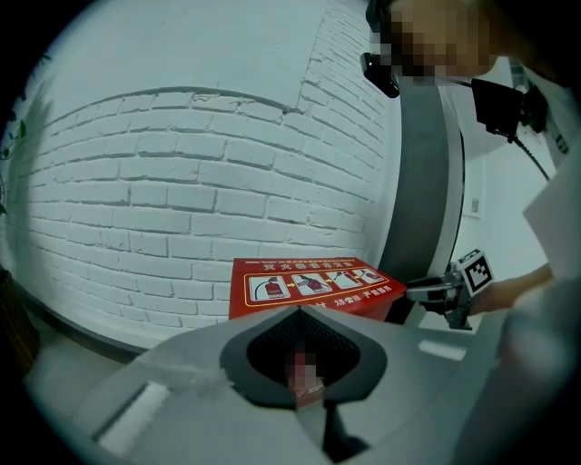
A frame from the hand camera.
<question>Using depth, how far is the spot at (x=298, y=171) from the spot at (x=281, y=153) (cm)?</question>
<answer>approximately 6.4 cm</answer>
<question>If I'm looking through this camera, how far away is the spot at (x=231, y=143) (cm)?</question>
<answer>approximately 27.6 cm</answer>
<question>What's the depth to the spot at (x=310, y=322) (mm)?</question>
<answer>approximately 85 mm</answer>
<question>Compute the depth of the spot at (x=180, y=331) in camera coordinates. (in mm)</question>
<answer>approximately 326 mm</answer>
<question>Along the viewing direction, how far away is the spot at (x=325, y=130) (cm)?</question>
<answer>approximately 34.2 cm</answer>
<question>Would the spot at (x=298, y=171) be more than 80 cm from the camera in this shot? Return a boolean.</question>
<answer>false</answer>
